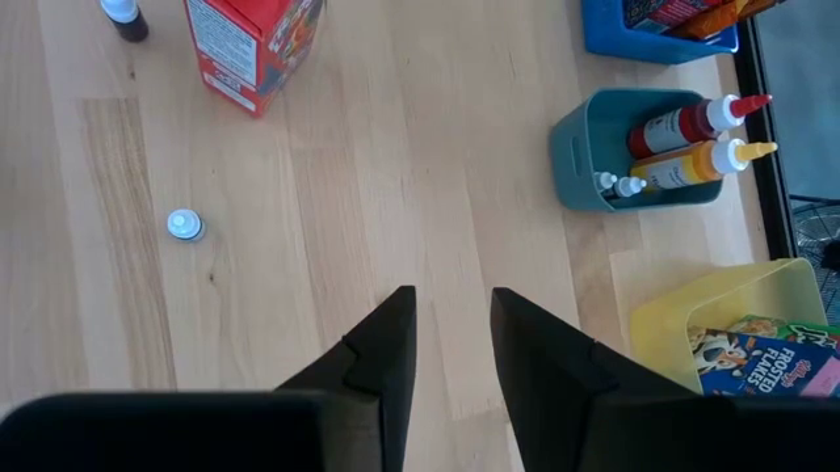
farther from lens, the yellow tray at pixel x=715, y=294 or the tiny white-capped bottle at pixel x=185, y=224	The yellow tray
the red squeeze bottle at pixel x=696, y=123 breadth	3.1 centimetres
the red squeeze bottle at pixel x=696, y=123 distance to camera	36.4 centimetres
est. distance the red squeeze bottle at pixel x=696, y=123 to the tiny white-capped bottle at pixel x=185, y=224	40.4 centimetres
